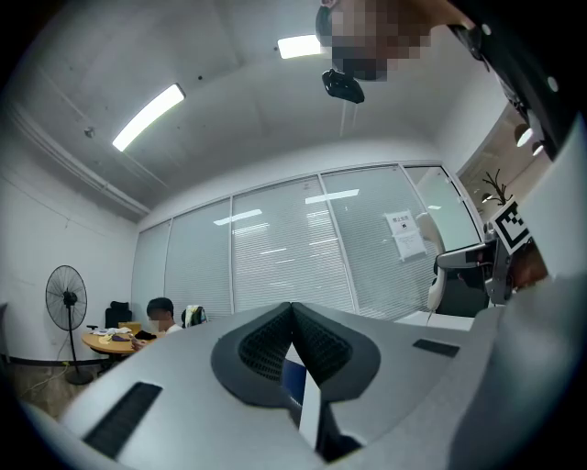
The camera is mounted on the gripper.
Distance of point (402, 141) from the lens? 57.5 inches
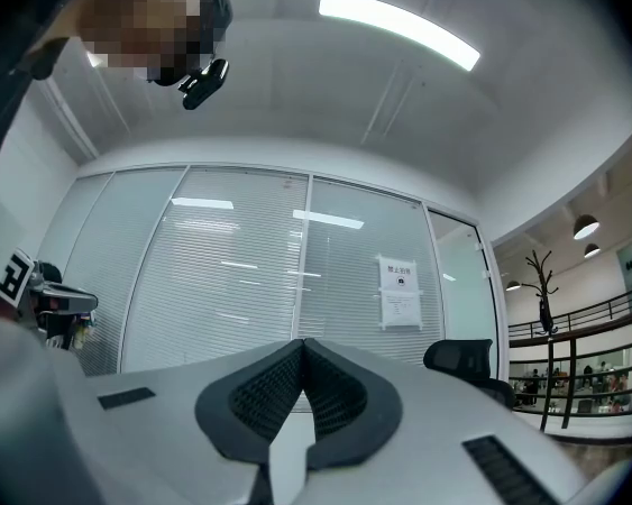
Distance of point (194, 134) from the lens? 52.6 inches
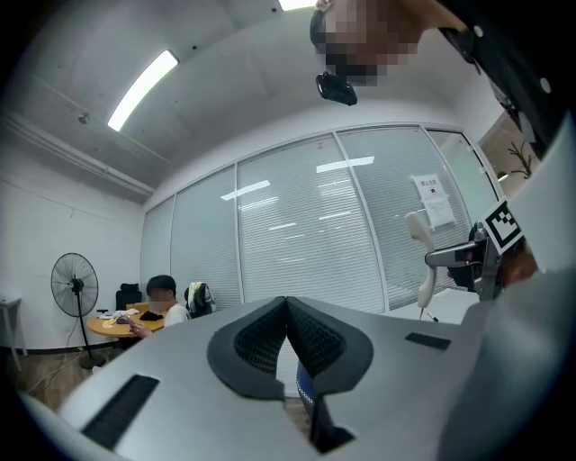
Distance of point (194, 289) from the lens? 32.8 inches
